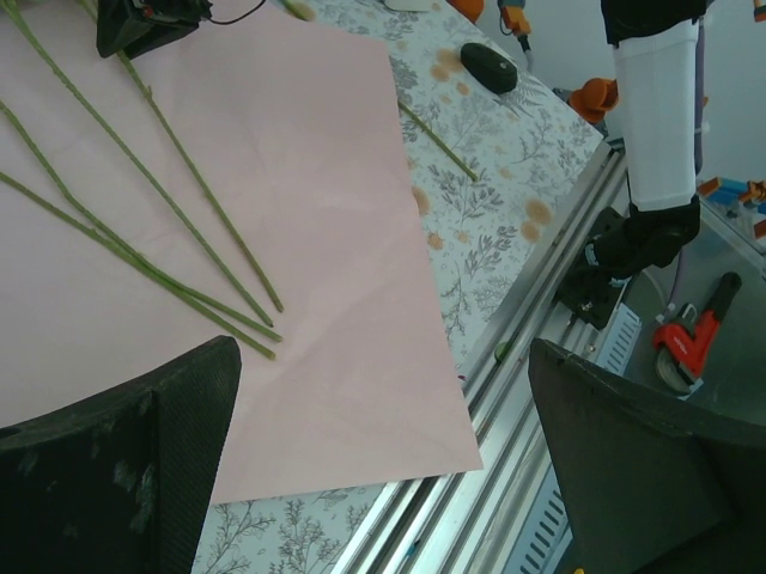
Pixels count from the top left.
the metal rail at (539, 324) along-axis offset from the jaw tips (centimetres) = 23
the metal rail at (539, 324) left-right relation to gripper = right
